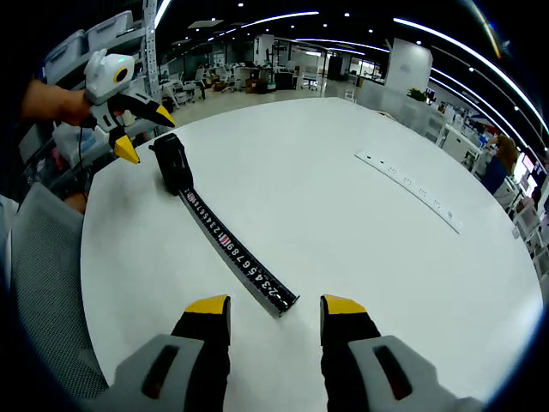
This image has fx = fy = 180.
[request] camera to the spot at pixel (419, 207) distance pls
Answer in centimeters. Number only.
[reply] 26.8
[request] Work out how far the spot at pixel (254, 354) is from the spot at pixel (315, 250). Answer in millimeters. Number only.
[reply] 134
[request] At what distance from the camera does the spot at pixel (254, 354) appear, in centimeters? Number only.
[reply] 12.6
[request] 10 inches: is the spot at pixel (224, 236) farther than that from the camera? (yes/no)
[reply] No.
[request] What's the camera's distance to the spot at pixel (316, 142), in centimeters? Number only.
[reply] 39.6
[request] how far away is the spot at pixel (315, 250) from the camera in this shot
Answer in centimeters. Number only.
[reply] 20.6
